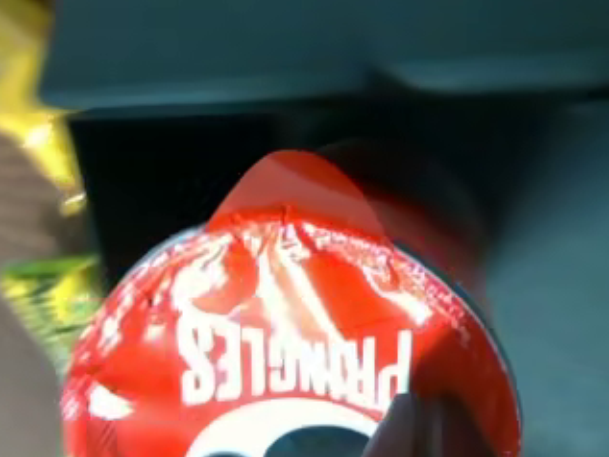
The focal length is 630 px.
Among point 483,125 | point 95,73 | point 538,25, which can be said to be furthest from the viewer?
point 483,125

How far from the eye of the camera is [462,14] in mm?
92

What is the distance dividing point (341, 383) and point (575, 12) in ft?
0.217

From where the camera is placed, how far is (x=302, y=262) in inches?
3.90

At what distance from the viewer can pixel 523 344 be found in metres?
0.184

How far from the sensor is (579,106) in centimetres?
15.4

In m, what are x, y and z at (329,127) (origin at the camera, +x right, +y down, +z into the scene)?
(0.008, -0.030, 0.186)

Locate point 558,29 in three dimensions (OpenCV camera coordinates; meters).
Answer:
(0.036, -0.028, 0.083)

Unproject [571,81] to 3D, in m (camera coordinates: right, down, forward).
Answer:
(0.038, -0.021, 0.083)

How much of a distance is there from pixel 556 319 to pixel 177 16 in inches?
5.09

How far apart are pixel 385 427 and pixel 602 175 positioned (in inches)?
4.26

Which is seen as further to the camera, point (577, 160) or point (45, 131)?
point (45, 131)

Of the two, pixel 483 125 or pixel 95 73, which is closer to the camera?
pixel 95 73

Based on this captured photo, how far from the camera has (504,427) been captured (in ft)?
0.307

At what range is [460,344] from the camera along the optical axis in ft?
0.301

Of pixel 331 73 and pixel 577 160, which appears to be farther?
pixel 577 160

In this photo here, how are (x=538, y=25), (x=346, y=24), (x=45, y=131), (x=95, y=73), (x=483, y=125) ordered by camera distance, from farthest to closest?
(x=45, y=131) → (x=483, y=125) → (x=95, y=73) → (x=346, y=24) → (x=538, y=25)

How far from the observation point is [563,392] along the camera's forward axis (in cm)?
18.1

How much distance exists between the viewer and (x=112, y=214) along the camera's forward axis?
0.522 ft

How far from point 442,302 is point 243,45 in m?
0.062

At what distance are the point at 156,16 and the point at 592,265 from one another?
126mm

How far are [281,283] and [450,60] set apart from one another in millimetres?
44

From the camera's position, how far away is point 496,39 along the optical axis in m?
0.088
